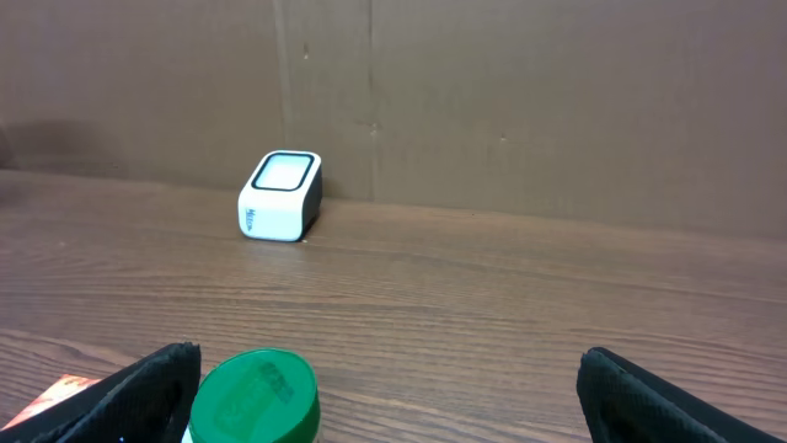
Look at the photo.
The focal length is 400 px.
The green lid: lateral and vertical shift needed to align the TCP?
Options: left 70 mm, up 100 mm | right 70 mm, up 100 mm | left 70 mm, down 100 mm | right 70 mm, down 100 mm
left 70 mm, down 100 mm
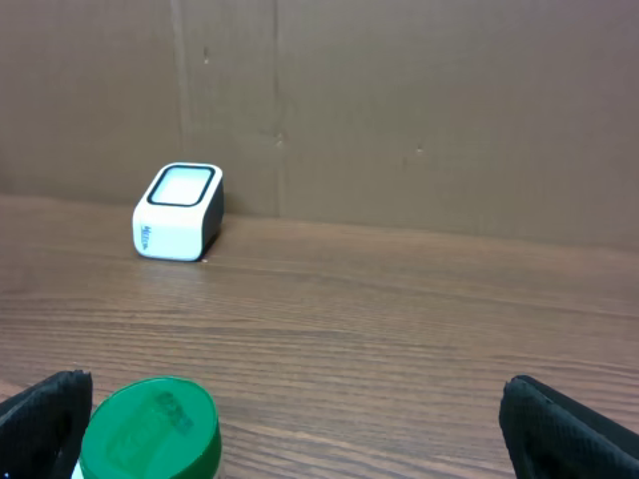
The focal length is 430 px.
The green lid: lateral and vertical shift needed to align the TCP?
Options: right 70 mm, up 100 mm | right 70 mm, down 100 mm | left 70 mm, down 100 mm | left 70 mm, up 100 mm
left 70 mm, down 100 mm
